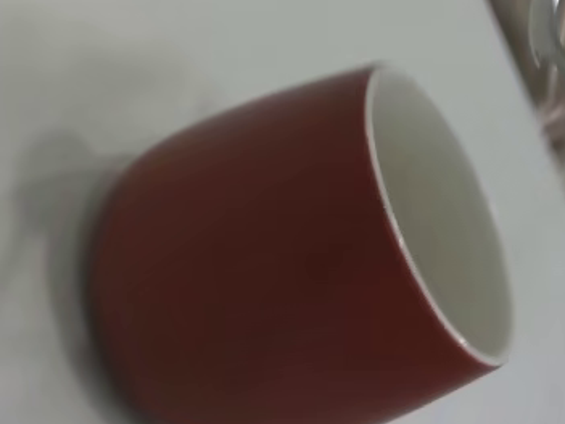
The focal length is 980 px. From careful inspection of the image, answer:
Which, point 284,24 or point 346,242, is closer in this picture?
point 346,242

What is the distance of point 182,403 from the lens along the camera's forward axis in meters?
0.243

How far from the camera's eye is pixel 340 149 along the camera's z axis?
214 mm

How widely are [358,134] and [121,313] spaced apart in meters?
0.074

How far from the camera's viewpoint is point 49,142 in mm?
261

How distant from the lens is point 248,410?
23.6cm

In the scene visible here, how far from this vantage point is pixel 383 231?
20.9 cm

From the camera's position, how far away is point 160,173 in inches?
9.56

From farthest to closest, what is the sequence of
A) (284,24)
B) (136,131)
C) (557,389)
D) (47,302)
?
(557,389), (284,24), (136,131), (47,302)

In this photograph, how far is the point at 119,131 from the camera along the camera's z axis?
28.8 centimetres

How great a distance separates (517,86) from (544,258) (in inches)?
6.24

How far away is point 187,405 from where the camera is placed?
0.796 ft

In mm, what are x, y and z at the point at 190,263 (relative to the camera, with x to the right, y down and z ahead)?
(-21, 12, 229)

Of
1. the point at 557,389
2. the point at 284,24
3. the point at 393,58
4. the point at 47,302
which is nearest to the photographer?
the point at 47,302

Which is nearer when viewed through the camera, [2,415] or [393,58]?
[2,415]

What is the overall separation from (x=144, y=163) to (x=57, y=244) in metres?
0.029

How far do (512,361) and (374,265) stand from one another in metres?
0.333

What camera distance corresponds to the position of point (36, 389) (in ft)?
0.752

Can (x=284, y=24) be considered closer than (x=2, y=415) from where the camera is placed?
No

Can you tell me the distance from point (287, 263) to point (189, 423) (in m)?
0.055

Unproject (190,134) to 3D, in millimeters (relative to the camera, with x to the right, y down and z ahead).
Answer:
(-23, -19, 248)

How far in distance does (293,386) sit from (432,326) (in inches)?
1.44

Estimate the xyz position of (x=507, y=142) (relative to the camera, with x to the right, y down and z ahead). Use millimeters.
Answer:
(154, -47, 667)
